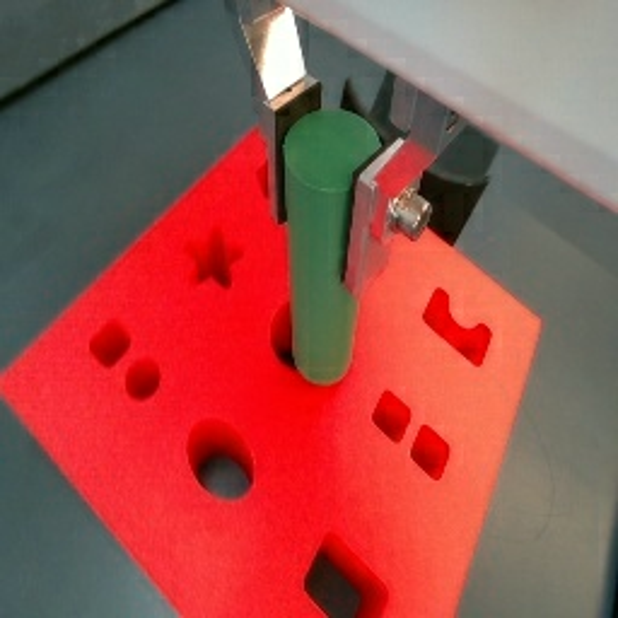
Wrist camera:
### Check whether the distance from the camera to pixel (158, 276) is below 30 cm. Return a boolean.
true

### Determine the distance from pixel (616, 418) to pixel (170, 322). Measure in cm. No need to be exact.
They're about 32 cm apart.

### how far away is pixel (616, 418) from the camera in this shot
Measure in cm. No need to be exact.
I'd say 28 cm.

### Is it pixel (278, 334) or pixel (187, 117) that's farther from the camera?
Pixel (187, 117) is deeper.

